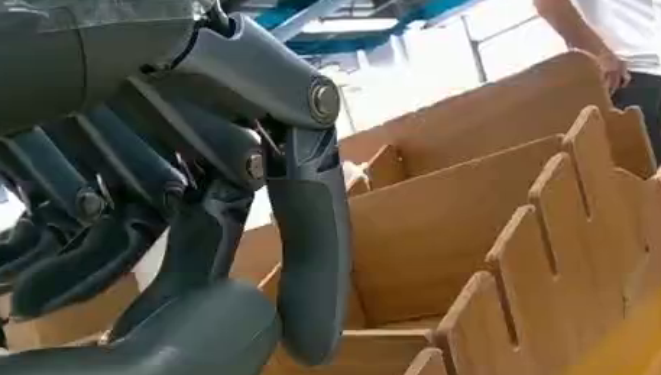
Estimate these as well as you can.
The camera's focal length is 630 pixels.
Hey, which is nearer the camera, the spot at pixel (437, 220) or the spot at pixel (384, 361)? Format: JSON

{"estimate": "spot at pixel (384, 361)"}

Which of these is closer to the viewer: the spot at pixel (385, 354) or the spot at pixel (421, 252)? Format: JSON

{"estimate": "spot at pixel (385, 354)"}

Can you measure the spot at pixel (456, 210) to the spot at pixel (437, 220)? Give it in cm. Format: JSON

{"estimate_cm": 0.8}

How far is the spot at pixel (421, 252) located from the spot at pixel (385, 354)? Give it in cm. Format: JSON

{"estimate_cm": 8.7}

